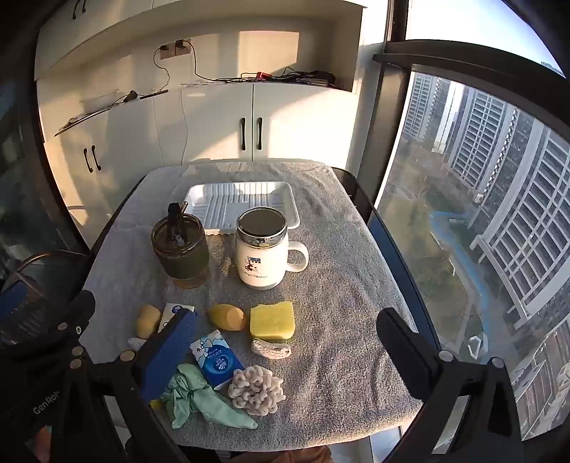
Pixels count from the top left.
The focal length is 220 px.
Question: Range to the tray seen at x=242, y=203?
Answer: approx. 55 centimeters

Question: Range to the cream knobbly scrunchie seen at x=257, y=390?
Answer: approx. 23 centimeters

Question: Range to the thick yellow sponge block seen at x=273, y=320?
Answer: approx. 31 centimeters

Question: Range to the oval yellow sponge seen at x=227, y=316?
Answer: approx. 30 centimeters

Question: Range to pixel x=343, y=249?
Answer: approx. 46 centimeters

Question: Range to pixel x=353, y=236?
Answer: approx. 49 centimeters

